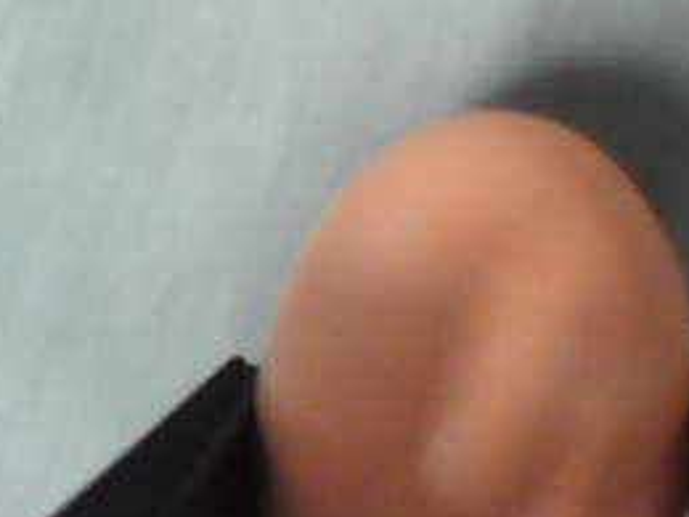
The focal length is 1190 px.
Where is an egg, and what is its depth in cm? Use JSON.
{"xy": [480, 361], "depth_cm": 9.5}
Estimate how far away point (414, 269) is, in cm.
10.0
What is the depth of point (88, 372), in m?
0.145
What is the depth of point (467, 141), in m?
0.109
